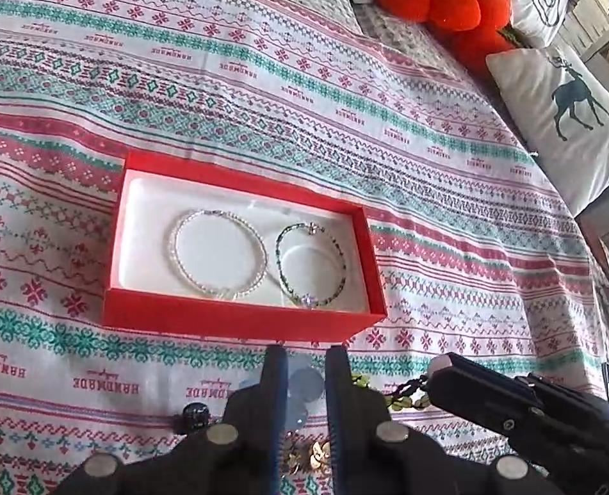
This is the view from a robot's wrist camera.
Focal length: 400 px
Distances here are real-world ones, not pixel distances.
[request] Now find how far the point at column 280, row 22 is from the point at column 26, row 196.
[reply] 34.4 cm
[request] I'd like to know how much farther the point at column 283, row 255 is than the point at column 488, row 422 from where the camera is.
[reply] 12.5 cm
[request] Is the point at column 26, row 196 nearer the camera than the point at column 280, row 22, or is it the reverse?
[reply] The point at column 26, row 196
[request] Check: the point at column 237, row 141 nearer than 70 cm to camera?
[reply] Yes
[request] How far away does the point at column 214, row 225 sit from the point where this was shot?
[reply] 24.5 cm
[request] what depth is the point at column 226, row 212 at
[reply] 25.3 cm
